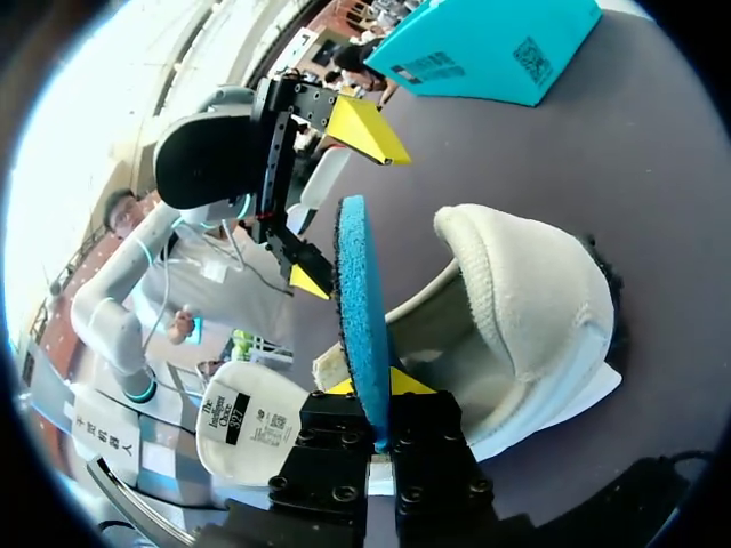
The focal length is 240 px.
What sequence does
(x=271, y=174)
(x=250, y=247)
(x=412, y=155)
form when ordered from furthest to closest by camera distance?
(x=250, y=247) → (x=412, y=155) → (x=271, y=174)

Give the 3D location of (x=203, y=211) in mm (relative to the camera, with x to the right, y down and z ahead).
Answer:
(-244, -95, 255)

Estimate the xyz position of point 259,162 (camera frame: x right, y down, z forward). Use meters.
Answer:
(-0.086, -0.084, 0.140)

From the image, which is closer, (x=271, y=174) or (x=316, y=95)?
(x=316, y=95)

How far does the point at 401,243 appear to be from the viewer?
11.63 inches

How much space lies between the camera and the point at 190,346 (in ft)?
5.502

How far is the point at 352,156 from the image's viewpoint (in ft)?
2.175

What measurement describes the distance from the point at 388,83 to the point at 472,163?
1.797m

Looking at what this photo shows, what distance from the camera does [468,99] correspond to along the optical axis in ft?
0.845

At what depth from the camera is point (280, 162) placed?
148 mm

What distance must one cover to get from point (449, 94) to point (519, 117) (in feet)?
0.569

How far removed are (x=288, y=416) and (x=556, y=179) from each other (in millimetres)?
252

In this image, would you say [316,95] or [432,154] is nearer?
[316,95]

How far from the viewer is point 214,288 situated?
2.576ft

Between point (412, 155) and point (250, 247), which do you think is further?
point (250, 247)

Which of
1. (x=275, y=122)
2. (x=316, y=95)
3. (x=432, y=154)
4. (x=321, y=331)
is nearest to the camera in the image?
(x=316, y=95)

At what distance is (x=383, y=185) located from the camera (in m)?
0.400

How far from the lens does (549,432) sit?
0.096 metres

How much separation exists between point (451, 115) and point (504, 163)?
0.539ft

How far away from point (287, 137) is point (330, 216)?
491 mm

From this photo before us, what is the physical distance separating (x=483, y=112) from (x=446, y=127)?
70mm

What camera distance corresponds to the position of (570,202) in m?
0.126

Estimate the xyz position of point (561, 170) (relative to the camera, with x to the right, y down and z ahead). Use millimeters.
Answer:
(141, -86, 134)
